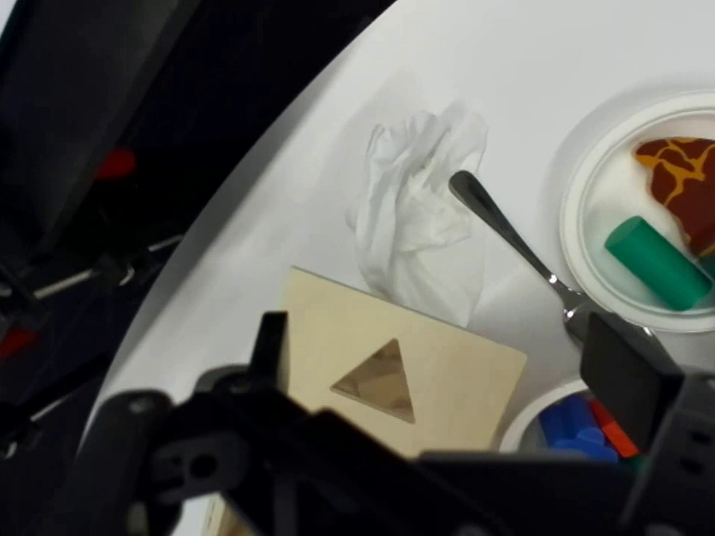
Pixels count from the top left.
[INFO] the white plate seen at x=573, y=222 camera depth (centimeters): 36.1
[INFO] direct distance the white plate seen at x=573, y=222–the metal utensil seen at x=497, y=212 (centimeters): 4.9
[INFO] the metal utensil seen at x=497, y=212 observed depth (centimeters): 38.2
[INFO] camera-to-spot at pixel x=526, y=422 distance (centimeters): 36.5
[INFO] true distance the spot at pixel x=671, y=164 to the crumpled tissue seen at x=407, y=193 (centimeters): 15.9
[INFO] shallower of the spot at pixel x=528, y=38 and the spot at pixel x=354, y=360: spot at pixel x=354, y=360
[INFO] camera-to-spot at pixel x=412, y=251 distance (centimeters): 37.9
